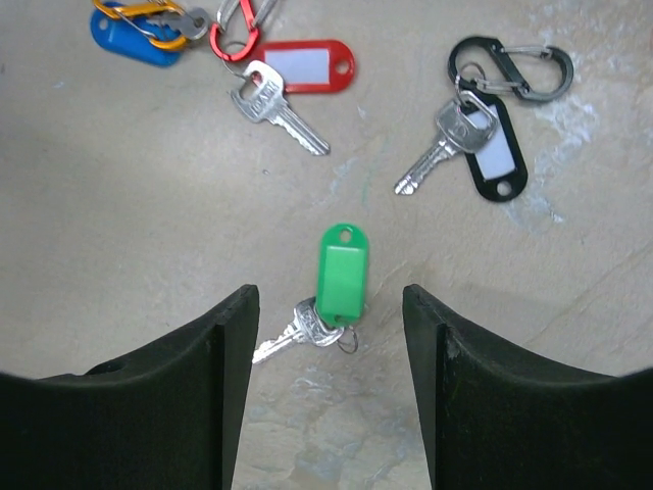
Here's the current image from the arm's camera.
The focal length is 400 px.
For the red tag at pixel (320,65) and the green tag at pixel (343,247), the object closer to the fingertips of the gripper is the green tag.
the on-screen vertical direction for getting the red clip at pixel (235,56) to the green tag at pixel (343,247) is down
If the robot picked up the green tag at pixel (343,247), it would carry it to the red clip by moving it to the left in the frame.
